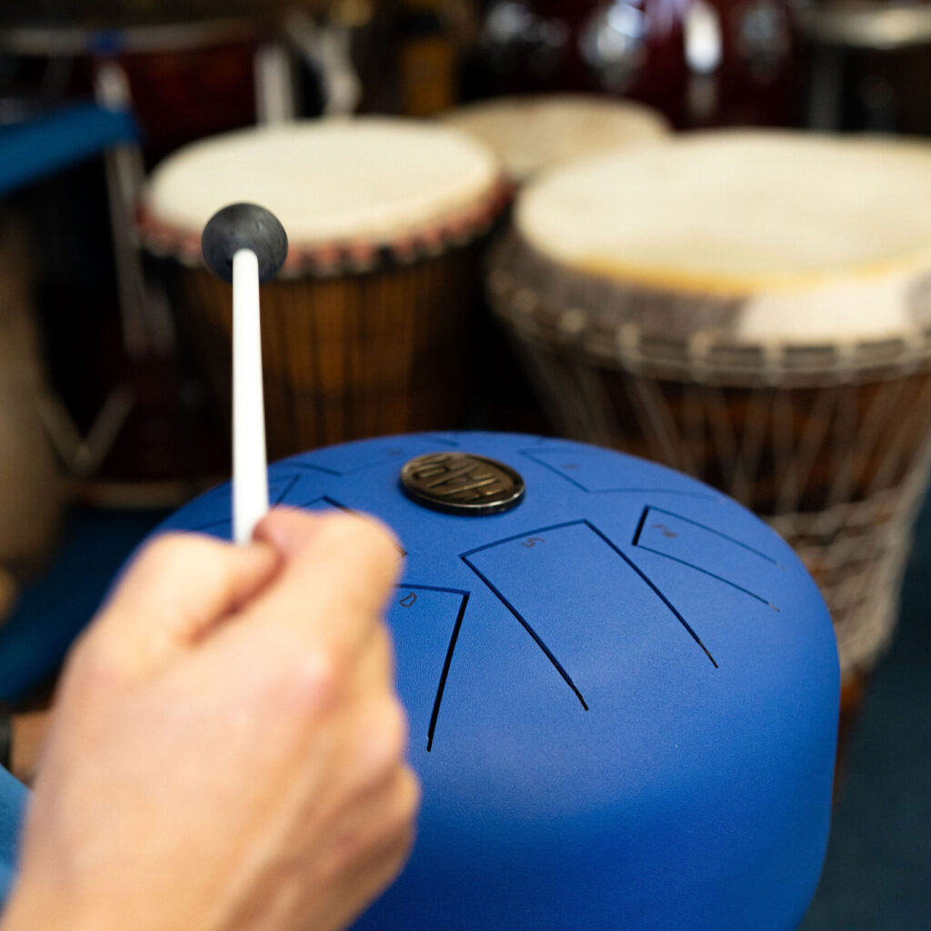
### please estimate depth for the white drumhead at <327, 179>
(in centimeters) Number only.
121.4

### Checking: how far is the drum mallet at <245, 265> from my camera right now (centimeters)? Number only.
54.8

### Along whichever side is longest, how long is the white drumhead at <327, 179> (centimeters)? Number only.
26.1

